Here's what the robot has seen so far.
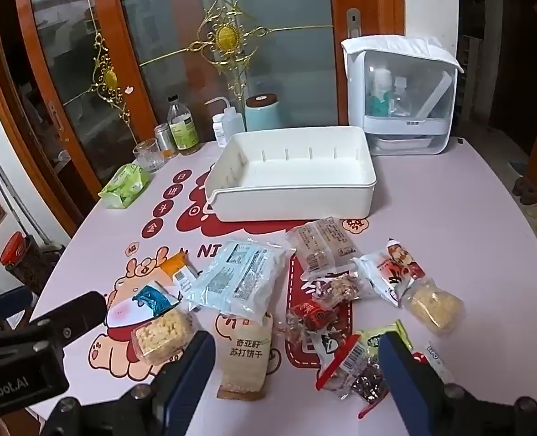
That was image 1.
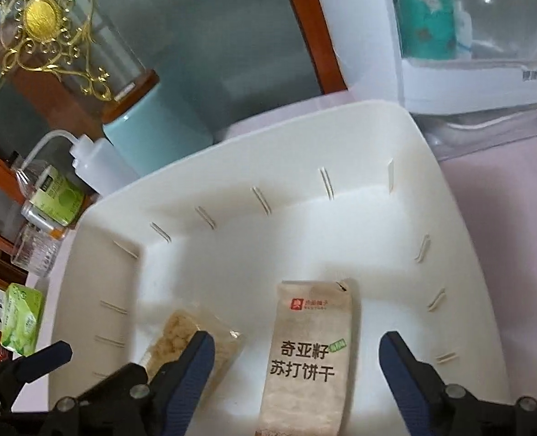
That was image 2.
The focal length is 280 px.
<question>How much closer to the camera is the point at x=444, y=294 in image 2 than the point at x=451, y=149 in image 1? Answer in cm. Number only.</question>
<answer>52.7</answer>
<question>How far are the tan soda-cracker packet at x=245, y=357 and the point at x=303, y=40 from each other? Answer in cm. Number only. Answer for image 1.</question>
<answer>77.4</answer>
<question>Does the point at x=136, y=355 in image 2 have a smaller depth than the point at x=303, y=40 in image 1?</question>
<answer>Yes.</answer>
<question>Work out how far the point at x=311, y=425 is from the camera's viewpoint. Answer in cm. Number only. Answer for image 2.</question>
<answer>13.8</answer>
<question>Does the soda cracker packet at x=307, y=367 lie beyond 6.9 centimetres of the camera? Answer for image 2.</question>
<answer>Yes.</answer>
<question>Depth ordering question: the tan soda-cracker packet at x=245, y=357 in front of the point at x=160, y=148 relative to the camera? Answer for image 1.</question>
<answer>Yes.</answer>
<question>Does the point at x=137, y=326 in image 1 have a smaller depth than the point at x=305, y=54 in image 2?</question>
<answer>No.</answer>
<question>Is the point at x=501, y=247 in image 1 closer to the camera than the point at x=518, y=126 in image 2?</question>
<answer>No.</answer>
